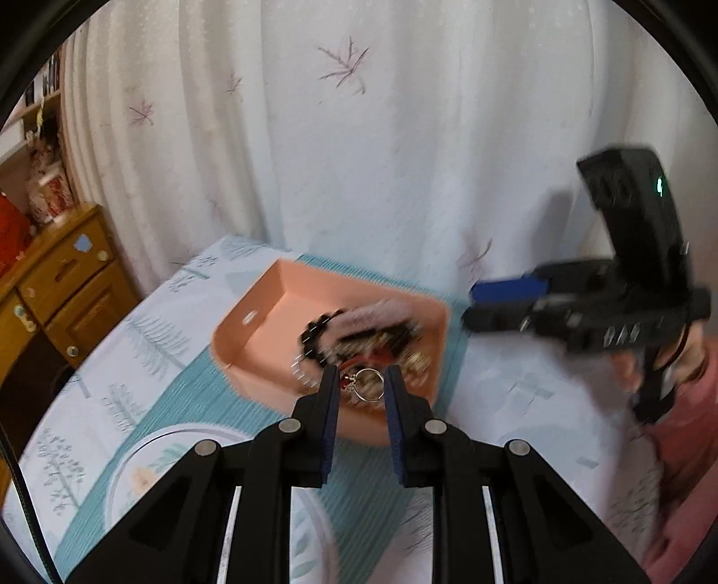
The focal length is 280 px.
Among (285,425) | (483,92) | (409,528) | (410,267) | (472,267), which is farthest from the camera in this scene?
(410,267)

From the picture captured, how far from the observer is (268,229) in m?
0.434

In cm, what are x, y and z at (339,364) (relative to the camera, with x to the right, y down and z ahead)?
(-1.4, 4.6, 21.2)

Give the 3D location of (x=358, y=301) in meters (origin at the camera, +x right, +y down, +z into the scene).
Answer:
(0.001, -0.003, 0.271)

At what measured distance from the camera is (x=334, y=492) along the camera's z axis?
163 mm

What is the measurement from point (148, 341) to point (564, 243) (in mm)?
462

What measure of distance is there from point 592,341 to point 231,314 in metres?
0.252

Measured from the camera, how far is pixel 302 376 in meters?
0.228

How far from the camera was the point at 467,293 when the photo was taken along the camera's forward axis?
0.314 meters

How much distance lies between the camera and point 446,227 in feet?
1.041

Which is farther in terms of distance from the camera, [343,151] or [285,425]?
[343,151]

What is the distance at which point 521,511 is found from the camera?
0.039m

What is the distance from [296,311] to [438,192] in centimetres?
20.6

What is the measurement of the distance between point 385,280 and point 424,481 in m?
0.282

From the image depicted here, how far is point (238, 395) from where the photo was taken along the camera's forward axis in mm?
216

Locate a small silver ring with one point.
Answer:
(369, 383)

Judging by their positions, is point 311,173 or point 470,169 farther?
point 311,173

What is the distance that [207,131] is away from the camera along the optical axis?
0.991 ft
